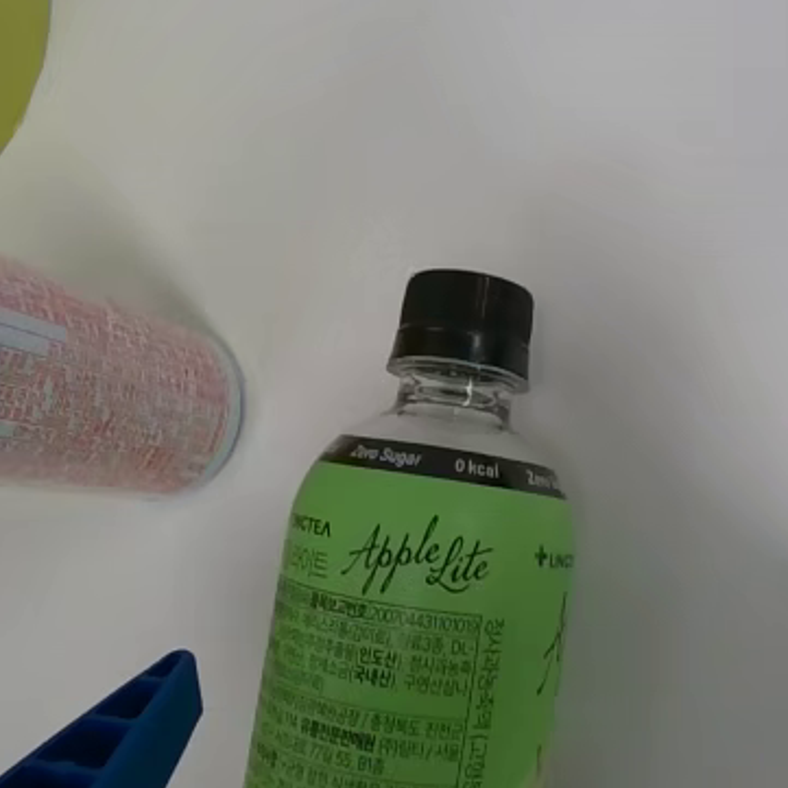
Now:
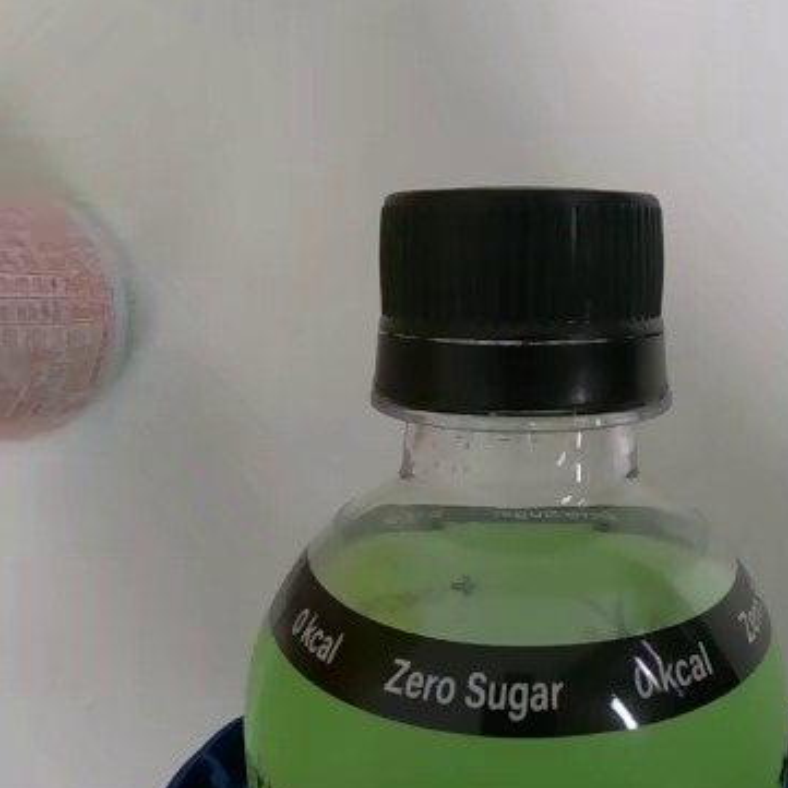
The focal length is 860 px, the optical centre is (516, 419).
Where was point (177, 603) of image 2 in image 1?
[260, 628]
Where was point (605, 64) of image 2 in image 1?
[558, 203]
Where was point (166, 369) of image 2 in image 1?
[264, 447]
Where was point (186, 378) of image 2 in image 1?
[276, 452]
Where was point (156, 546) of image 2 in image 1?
[248, 583]
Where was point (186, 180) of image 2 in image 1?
[284, 315]
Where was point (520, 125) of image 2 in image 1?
[503, 251]
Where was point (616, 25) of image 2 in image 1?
[564, 177]
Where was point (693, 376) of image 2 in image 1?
[639, 413]
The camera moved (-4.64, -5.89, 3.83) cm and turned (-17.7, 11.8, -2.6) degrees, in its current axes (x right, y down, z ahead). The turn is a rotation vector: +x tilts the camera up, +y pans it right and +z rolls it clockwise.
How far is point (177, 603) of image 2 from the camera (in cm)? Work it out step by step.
In image 1: (260, 628)
Lens distortion: small
Without the rotation = (260, 628) rotated by (17.7, -11.8, 2.6) degrees = (56, 347)
Disparity in y = 347 − 603 = -256 px
Pixels from centre = 347 − 419 = -72 px
Depth = (focal length × move down − pixels from centre × move ahead) ÷ disparity = (860 × (-5.89) − (-72) × 3.83) ÷ (-256) = (-5065.4 − (-275.76)) ÷ (-256) = -4789.64 ÷ (-256) = 18.7 cm
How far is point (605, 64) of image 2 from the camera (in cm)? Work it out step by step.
In image 1: (558, 203)
Lens distortion: small
Without the rotation = (558, 203) rotated by (17.7, -11.8, 2.6) degrees = (390, -121)
Disparity in x = 390 − 605 = -215 px
Pixels from centre = 390 − 516 = -126 px
Depth = (focal length × move right − pixels from centre × move ahead) ÷ disparity = (860 × (-4.64) − (-126) × 3.83) ÷ (-215) = (-3990.4 − (-482.58)) ÷ (-215) = -3507.82 ÷ (-215) = 16.3 cm
